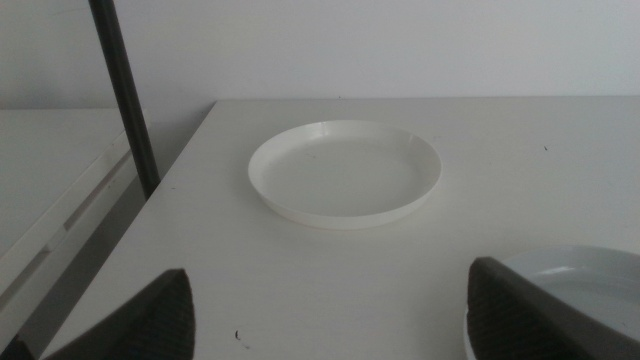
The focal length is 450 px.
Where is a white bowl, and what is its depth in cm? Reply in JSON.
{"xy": [345, 172], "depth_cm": 47.5}
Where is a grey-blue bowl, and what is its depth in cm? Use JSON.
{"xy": [590, 285], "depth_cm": 32.4}
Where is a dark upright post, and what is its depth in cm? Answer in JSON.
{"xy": [126, 95], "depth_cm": 42.7}
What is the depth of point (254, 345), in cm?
29.5
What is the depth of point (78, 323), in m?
0.32
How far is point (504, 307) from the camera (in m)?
0.10
